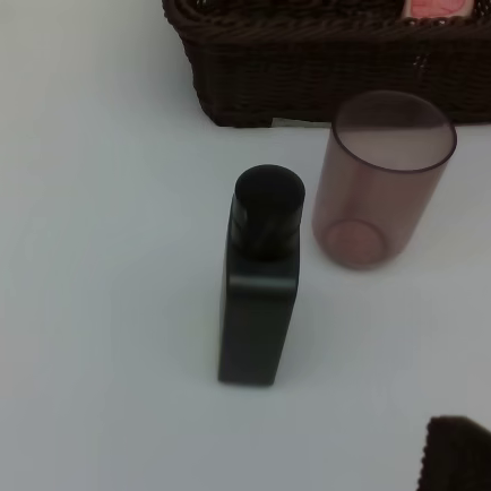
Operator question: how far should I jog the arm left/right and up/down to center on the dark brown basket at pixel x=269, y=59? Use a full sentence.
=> The gripper is lined up with the dark brown basket at pixel x=269, y=59 once it moves 5 centimetres right and 3 centimetres up.
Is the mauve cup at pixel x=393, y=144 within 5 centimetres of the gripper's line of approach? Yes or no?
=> No
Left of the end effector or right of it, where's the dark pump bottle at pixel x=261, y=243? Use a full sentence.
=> The dark pump bottle at pixel x=261, y=243 is positioned to the gripper's right.
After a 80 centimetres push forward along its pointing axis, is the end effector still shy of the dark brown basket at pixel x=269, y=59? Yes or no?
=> No
